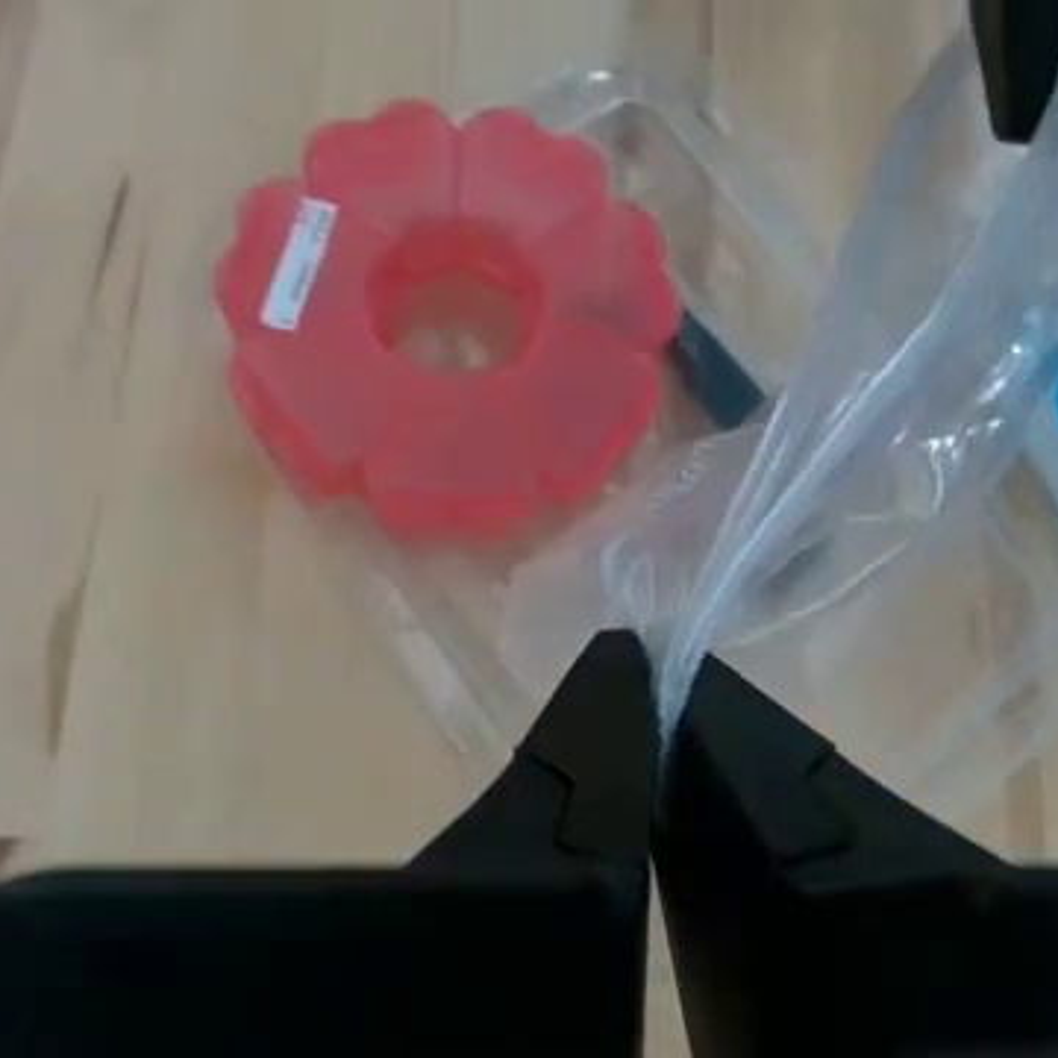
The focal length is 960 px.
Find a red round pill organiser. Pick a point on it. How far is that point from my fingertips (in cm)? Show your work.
Where the fingertips would meet: pixel (642, 686), depth ≈ 10.9 cm
Red round pill organiser: pixel (451, 221), depth ≈ 26.3 cm
Forward = object depth - fingertip depth = 26.3 - 10.9 = 15.4 cm
Right of the fingertips ≈ -3.8 cm
Down from the fingertips ≈ -10.2 cm
Total distance = √(forward² + right² + down²) = √(15.4² + (-3.8)² + (-10.2)²) = 18.9 cm
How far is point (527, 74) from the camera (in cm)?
32.2
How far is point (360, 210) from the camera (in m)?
0.259
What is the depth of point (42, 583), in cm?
25.2
